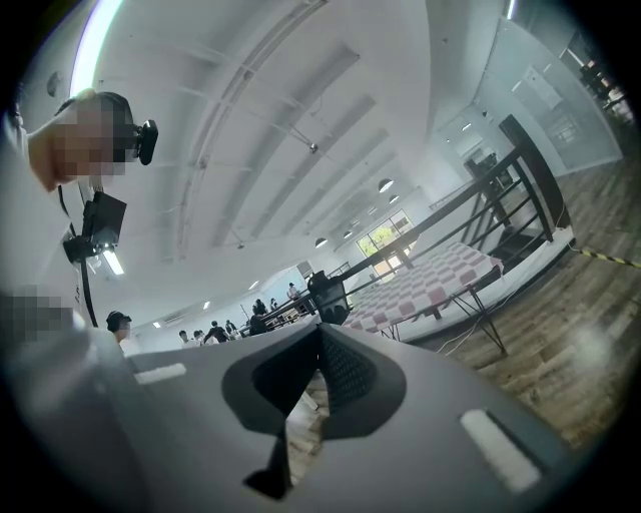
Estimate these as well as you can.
closest between the checked table at [441, 273] and pixel [240, 135]: checked table at [441, 273]
camera-to-pixel [301, 188] distance (feet): 15.8
pixel [264, 161] distance from lens (feet): 9.6
estimated depth of pixel [244, 187] (feet): 11.1
camera proximity pixel [235, 185] vs pixel [274, 136]: pixel [274, 136]
camera-to-pixel [226, 246] distance (feet): 16.3
